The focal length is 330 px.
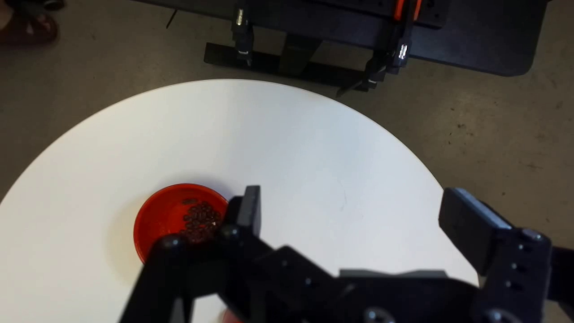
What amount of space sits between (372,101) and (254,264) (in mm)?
1332

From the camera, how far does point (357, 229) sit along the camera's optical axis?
57.9 centimetres

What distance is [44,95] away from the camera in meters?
1.31

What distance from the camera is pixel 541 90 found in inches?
54.57

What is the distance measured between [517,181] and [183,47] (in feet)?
4.95

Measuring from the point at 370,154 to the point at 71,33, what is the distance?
133.2 cm

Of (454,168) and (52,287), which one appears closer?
(52,287)

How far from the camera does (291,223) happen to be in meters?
0.57

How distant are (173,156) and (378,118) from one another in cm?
99.5

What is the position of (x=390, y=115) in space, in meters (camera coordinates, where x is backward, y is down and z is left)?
(-1.354, -0.192, -0.425)

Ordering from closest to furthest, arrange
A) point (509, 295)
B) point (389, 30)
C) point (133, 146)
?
point (509, 295)
point (389, 30)
point (133, 146)

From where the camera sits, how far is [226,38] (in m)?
1.33

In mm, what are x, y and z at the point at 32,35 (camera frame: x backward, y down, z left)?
(-1245, -482, 965)

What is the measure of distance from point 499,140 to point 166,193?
1.40 metres

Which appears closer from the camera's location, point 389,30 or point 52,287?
point 389,30

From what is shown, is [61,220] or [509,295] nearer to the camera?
[509,295]

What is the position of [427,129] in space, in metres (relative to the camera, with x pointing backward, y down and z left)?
(-1.366, -0.136, -0.580)

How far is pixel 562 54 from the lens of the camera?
54.27 inches

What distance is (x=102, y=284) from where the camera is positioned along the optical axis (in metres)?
0.56

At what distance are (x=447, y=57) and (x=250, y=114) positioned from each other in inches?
12.58

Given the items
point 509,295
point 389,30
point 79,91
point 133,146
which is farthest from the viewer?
point 79,91

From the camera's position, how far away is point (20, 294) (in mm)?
559

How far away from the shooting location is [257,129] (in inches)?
21.95
